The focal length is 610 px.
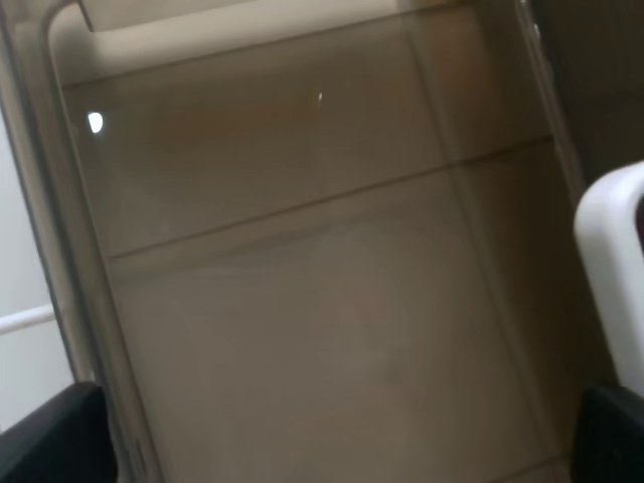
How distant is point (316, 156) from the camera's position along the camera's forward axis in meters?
0.26

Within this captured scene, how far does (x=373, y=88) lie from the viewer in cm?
26.0

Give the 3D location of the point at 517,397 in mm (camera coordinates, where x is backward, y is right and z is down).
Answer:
(-274, 86, 69)

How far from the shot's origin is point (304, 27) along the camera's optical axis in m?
0.25

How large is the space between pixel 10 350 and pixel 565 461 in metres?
0.24

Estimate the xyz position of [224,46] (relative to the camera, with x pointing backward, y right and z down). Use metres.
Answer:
(-0.246, -0.040, -0.078)

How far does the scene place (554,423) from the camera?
0.911ft

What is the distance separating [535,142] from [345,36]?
9.7 centimetres

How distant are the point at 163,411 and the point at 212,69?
13.5cm

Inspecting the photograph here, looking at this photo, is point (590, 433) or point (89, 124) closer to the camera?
point (590, 433)

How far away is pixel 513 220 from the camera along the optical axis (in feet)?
0.90

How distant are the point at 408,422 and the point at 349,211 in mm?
93

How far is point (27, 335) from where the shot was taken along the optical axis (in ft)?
0.77

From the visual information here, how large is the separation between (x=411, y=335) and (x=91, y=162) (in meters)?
0.15

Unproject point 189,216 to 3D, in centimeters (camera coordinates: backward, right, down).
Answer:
(-24.3, -5.3, -1.0)

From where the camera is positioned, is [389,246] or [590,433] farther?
[389,246]

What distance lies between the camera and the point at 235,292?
0.25 metres

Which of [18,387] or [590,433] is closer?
[590,433]

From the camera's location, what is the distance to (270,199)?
250mm

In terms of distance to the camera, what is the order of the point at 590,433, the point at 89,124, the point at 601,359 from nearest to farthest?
the point at 590,433
the point at 89,124
the point at 601,359

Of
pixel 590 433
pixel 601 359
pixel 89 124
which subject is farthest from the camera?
pixel 601 359

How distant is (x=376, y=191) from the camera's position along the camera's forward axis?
260mm

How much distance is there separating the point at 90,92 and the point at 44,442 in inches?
6.57
